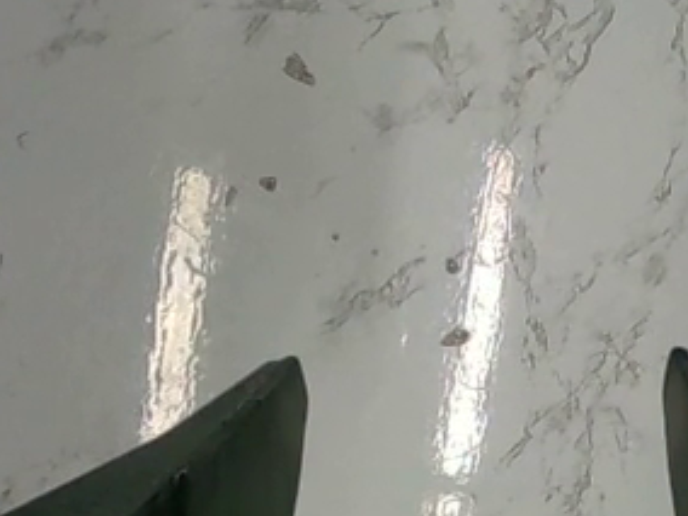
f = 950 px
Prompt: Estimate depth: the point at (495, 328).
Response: 33cm

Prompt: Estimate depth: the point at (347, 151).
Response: 29cm

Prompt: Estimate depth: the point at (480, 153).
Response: 31cm

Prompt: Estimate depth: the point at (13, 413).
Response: 26cm

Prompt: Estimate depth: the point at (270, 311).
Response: 29cm

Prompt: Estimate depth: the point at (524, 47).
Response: 31cm

